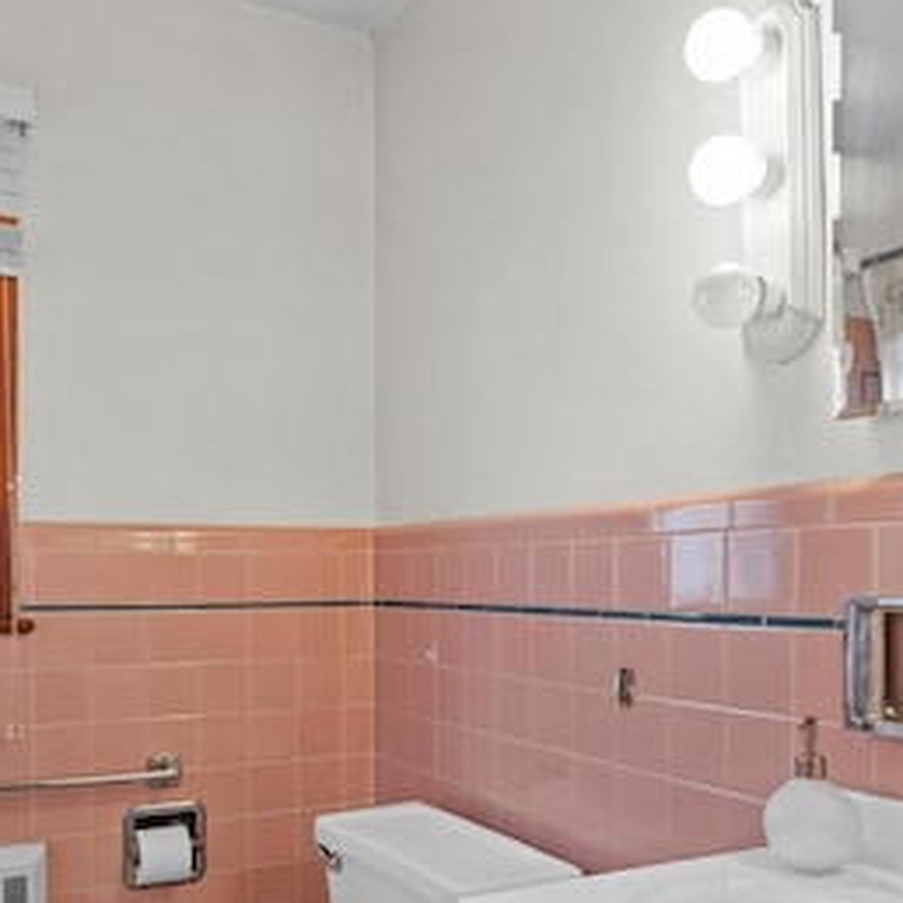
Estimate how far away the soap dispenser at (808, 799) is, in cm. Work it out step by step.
Endpoints: (799, 723), (856, 855)
Real size ≈ 16.1 cm
Size in the image = √((856 − 799)² + (855 − 723)²) = 144 px
Focal length ≈ 1040 px
Depth = focal length × real size ÷ size in the image = 1040 × 16.1 ÷ 144 = 116.3 cm
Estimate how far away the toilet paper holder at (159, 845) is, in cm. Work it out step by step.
Endpoints: (164, 802), (164, 888)
Real size ≈ 17.5 cm
Size in the image = 888 − 802 = 86 px
Depth = focal length × real size ÷ size in the image = 1040 × 17.5 ÷ 86 = 211.6 cm
